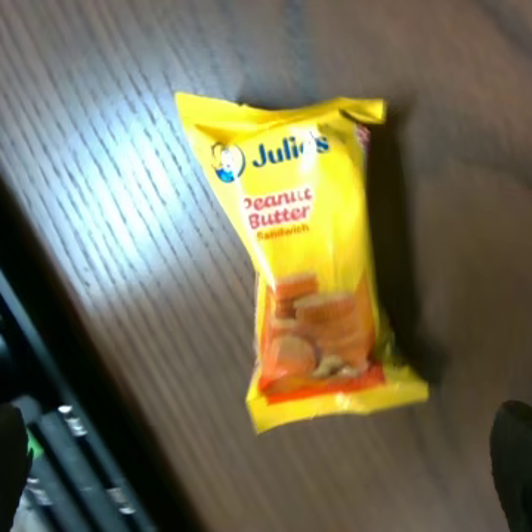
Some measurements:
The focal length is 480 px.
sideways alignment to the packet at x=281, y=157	0.3 inches to the right
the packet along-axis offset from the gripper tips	2.9 inches
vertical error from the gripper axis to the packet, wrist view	1.6 inches up
